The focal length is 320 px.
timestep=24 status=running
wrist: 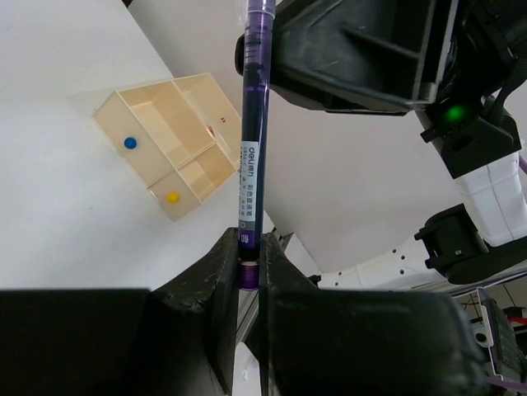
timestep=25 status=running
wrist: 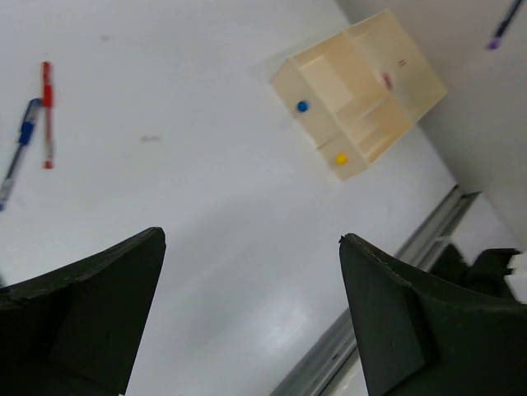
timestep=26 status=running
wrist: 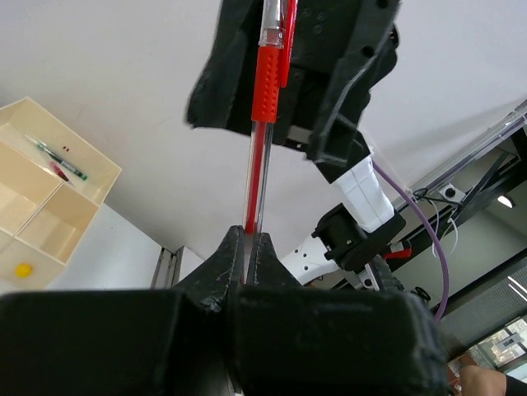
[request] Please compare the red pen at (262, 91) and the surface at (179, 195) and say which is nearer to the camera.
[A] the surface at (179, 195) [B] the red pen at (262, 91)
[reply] B
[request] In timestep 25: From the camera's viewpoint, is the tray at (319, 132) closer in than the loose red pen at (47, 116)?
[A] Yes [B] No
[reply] B
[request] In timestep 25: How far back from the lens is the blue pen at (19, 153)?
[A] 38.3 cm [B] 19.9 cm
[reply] A
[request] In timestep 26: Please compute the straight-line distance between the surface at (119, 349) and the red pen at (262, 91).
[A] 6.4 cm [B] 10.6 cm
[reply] B
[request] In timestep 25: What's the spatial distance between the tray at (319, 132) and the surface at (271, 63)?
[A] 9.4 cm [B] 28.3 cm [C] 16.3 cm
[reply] C
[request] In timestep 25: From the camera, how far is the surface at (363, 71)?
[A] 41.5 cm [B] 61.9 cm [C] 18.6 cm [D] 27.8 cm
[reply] B
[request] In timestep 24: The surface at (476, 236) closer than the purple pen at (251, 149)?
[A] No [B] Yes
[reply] A
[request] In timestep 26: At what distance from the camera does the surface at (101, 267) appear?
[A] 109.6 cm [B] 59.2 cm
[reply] B
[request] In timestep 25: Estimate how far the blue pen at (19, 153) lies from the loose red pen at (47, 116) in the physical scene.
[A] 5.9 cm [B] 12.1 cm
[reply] A
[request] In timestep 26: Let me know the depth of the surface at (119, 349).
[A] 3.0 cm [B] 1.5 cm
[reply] A
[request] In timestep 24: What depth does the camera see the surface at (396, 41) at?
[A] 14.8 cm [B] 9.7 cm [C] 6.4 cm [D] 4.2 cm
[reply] A
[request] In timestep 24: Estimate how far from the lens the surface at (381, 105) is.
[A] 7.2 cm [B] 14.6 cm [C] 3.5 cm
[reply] B
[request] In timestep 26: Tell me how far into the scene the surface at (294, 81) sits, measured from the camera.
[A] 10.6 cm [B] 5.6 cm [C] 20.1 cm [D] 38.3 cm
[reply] C
